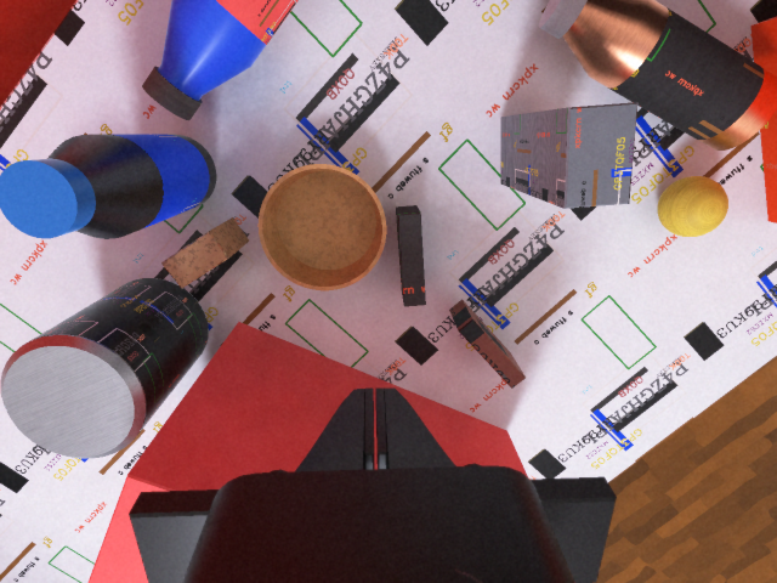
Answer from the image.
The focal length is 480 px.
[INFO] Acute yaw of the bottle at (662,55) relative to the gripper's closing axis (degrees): 27
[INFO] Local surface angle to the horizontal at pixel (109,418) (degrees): 0
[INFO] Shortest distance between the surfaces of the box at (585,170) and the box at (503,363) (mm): 86
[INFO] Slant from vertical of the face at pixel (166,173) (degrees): 0
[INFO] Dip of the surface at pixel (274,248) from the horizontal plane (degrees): 82
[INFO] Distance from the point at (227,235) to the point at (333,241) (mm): 70
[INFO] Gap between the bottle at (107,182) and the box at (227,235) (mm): 18
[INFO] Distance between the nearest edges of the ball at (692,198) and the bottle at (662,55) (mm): 17
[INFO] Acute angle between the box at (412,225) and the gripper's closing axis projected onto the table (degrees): 86
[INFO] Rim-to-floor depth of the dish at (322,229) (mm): 28
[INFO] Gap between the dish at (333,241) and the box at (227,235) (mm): 16
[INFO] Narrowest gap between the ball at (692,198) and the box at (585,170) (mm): 75
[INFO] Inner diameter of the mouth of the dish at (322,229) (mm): 76
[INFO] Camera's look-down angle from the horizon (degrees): 72
